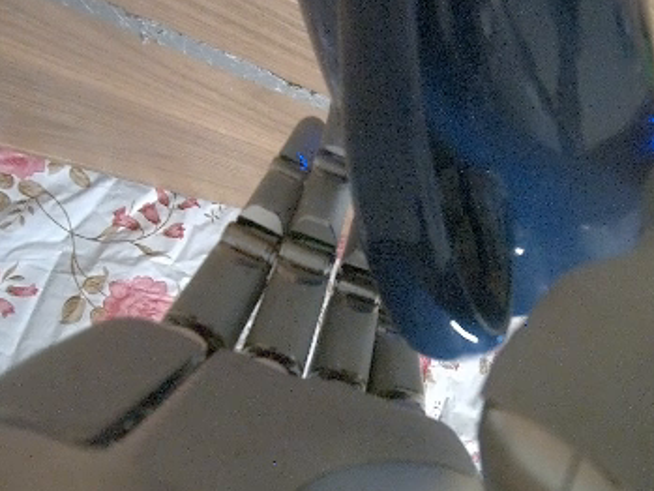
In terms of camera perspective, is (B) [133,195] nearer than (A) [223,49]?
No

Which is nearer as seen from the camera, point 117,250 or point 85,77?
point 85,77

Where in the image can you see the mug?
[490, 119]

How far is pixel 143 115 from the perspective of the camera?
1.299ft

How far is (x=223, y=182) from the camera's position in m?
0.509

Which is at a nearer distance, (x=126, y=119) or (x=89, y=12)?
(x=89, y=12)

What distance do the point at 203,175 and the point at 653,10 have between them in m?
0.420

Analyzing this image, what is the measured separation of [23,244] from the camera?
0.471 metres

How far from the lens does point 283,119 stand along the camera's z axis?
1.247 feet

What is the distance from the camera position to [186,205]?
55.2 centimetres

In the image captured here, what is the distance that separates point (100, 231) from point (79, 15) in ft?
0.855

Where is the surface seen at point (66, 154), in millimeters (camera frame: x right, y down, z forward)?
(-264, -84, 475)

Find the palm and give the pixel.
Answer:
(237, 437)

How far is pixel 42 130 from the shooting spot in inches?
17.15

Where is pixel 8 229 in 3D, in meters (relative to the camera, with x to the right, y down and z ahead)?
(-0.318, -0.012, 0.467)

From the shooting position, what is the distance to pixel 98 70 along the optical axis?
0.346m

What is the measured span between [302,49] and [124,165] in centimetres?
27.8

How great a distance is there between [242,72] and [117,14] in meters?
0.080

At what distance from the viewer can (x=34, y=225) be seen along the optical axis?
0.478 meters
